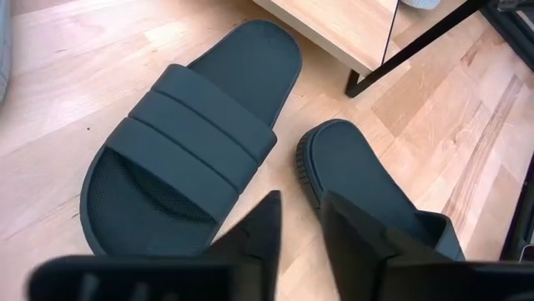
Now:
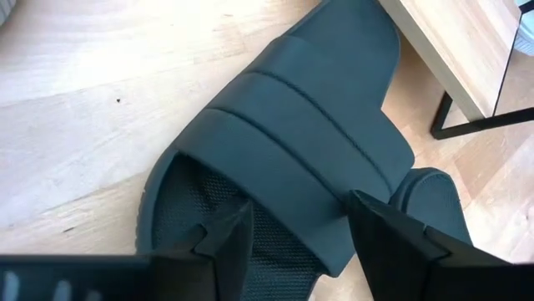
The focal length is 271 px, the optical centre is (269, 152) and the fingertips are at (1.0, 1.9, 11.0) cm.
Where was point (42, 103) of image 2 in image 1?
[38, 142]
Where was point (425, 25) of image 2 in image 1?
[305, 17]
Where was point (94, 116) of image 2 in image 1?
[74, 143]
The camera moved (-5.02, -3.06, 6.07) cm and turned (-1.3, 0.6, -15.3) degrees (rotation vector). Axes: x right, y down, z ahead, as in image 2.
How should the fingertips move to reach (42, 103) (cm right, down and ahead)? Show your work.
Same point in image 1: (38, 142)
Lens distortion: small
With the camera's turn undone = (38, 142) rotated by (1.3, -0.6, 15.3) degrees = (44, 74)
Disparity in y = 74 − 103 = -29 px
Pixels from centre = 74 − 152 = -78 px
Depth = (focal length × move down − pixels from centre × move ahead) ÷ disparity = (271 × (-3.06) − (-78) × 6.07) ÷ (-29) = (-829.26 − (-473.46)) ÷ (-29) = -355.8 ÷ (-29) = 12.3 cm
Right of the camera = (x − centre x) × depth ÷ focal length = (42 − 269) × 12.3 ÷ 271 = -10.3 cm
Down from the camera = (y − centre y) × depth ÷ focal length = (103 − 152) × 12.3 ÷ 271 = -2.2 cm
From the fingertips = (right, down, depth) − fingertips = (-10.3, -2.2, 12.3) − (1.0, 1.9, 11.0) = (-11.3, -4.1, 1.3) cm
Between the fingers? no
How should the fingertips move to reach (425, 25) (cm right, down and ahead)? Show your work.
Same point in image 1: (305, 17)
Lens distortion: small
With the camera's turn undone = (305, 17) rotated by (1.3, -0.6, 15.3) degrees = (338, 24)
Disparity in x = 338 − 425 = -87 px
Pixels from centre = 338 − 269 = 69 px
Depth = (focal length × move right − pixels from centre × move ahead) ÷ disparity = (271 × (-5.02) − 69 × 6.07) ÷ (-87) = (-1360.42 − 418.83) ÷ (-87) = -1779.25 ÷ (-87) = 20.5 cm
Right of the camera ≈ 12.0 cm
Down from the camera ≈ -9.8 cm
From the fingertips = (right, down, depth) − fingertips = (12.0, -9.8, 20.5) − (1.0, 1.9, 11.0) = (11.0, -11.7, 9.5) cm
Between the fingers? no
